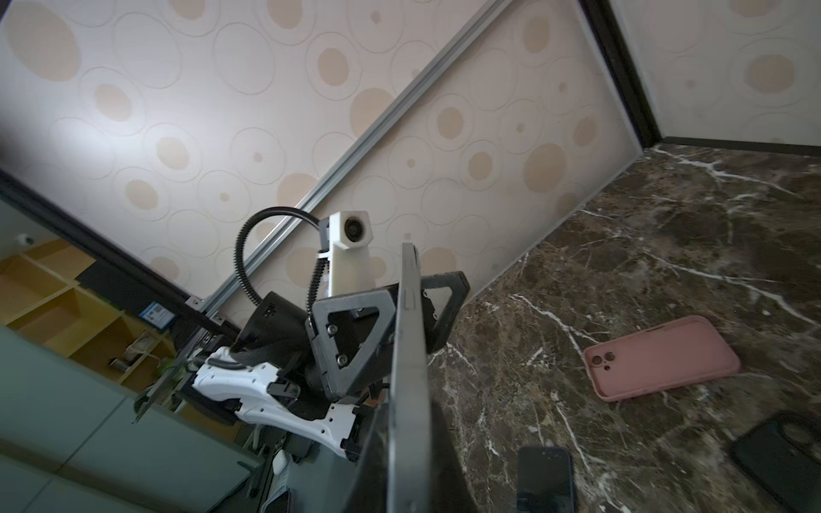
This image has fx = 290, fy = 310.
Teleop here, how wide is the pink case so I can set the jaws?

Just about 7.9 cm.

